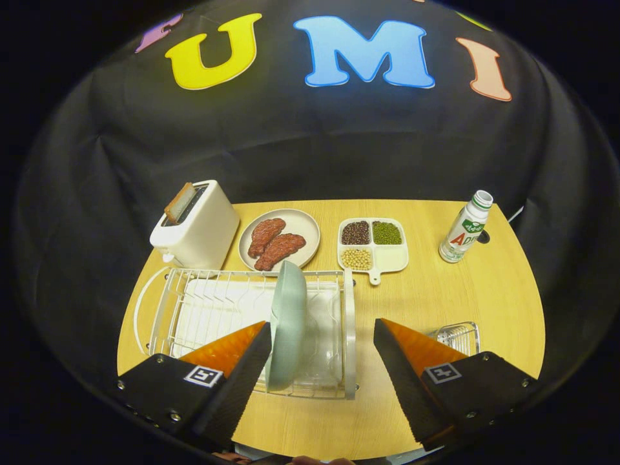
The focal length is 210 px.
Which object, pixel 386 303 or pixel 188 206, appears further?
pixel 188 206

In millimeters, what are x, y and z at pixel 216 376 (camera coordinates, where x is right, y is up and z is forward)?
(-42, -69, 63)

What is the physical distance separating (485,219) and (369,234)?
0.868ft

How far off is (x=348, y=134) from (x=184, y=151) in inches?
20.11

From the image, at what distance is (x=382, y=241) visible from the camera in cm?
45.3

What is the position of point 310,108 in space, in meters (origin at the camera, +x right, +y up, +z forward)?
(-0.004, 0.374, 0.465)

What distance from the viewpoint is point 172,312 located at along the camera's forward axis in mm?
395

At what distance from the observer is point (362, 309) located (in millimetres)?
367

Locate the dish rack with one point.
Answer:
(349, 336)

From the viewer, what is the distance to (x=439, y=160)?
529 mm

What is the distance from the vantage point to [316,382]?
0.865ft

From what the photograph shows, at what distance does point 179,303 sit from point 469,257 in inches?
27.68

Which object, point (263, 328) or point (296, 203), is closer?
point (263, 328)

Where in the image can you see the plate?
(287, 326)

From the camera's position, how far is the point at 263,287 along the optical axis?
16.16 inches

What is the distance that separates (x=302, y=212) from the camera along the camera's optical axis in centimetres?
53.8

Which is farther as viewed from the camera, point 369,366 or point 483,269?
point 483,269

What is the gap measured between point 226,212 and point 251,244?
4.77 inches

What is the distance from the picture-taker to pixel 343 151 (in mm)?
563
